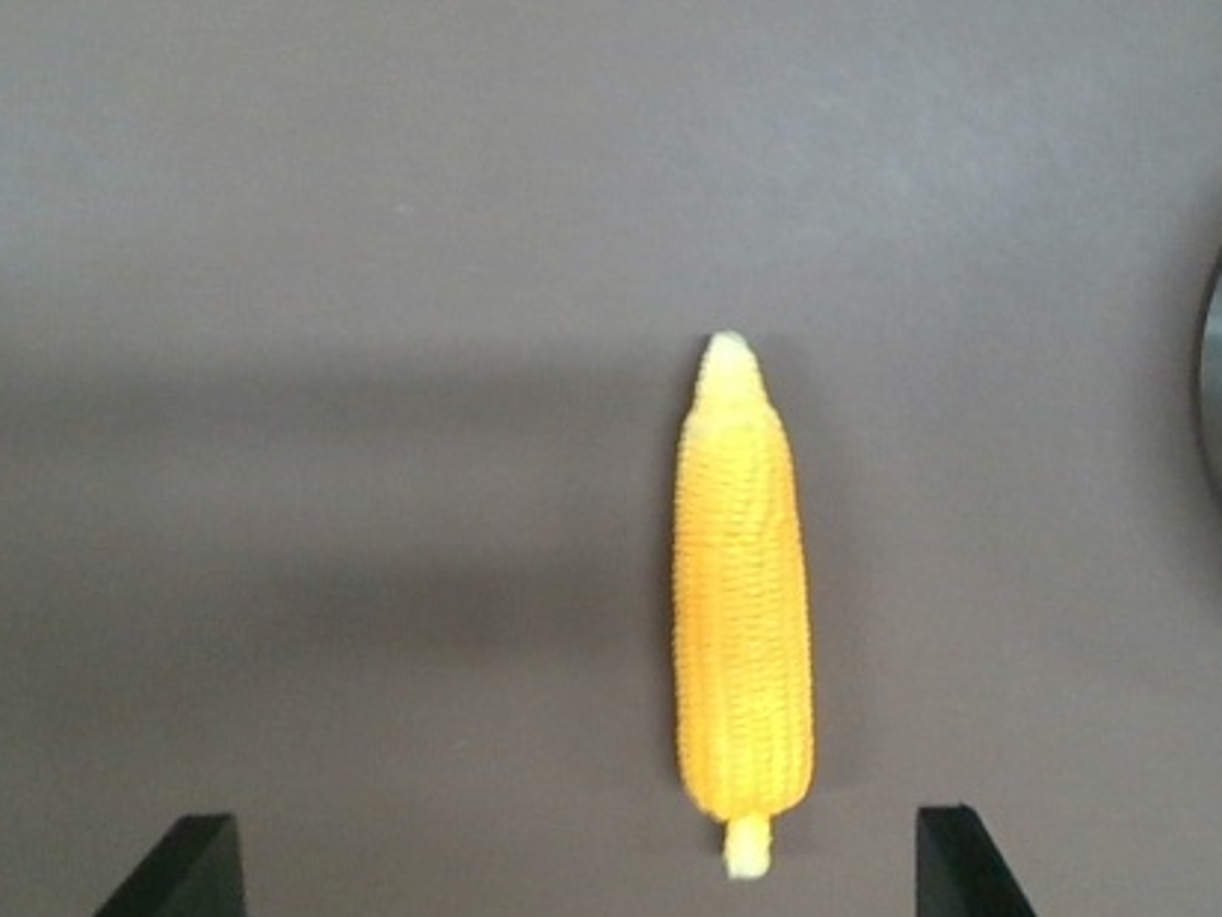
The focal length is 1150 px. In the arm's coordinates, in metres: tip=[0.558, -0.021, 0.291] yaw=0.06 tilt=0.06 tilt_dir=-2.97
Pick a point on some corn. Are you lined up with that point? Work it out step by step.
Corn: pixel (741, 581)
Going straight down, the gripper lands at: (664, 475)
Error right in the picture ≈ 0.028 m
Error up in the picture ≈ -0.033 m
Picture right, in the arm's axes = (cos(yaw), sin(yaw)) = (cos(0.06), sin(0.06)) = (0.998, 0.060)
Picture up, in the arm's axes = (-sin(yaw), cos(yaw)) = (-0.060, 0.998)
Move = error right × picture right + error up × picture up = 0.028 × (0.998, 0.060) + (-0.033) × (-0.060, 0.998) = (0.030, -0.031) m
Target = tip + move = (0.558, -0.021) + (0.030, -0.031) = (0.588, -0.052) m
Distance to move = √(0.030² + (-0.031)²) = 0.043 m
Lined up (within 0.02 m)? 0.043 ≥ 0.02, so no
